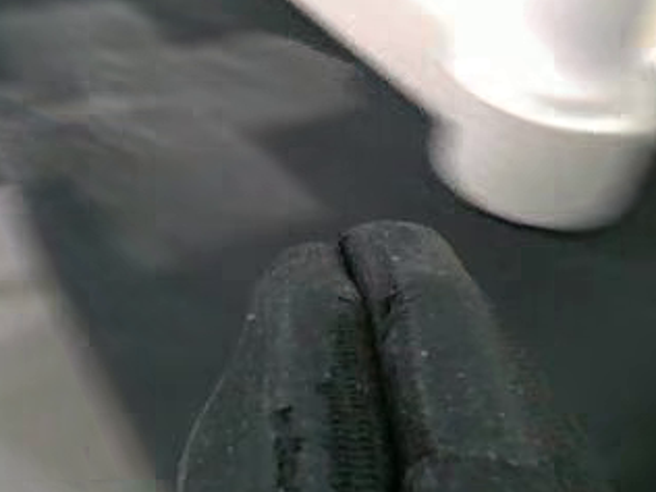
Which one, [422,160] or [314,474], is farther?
[422,160]

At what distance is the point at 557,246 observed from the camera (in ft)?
0.767

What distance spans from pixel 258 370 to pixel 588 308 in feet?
0.497

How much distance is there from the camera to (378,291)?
0.080 meters

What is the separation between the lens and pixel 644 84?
0.222 metres

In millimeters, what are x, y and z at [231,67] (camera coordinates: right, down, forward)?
(-32, -58, 271)

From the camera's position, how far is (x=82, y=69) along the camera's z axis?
0.908ft

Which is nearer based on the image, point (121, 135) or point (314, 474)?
point (314, 474)

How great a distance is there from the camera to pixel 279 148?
0.239 meters

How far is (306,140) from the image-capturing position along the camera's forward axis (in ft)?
0.797

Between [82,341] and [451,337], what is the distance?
0.424 ft

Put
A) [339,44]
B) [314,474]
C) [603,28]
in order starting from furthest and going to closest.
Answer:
1. [339,44]
2. [603,28]
3. [314,474]

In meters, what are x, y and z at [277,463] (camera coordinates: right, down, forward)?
(-0.004, 0.016, 0.064)

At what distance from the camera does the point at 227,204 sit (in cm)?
22.1

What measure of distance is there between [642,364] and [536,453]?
0.503ft

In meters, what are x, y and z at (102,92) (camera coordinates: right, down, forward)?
(-0.072, -0.049, 0.266)

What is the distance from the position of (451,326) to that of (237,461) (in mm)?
21

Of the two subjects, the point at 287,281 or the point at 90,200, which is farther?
the point at 90,200

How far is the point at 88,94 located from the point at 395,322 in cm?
21.9

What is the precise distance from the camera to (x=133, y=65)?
271mm

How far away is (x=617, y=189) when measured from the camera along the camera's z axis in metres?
0.238

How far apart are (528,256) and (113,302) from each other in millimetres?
106

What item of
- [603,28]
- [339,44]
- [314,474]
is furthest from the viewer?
[339,44]
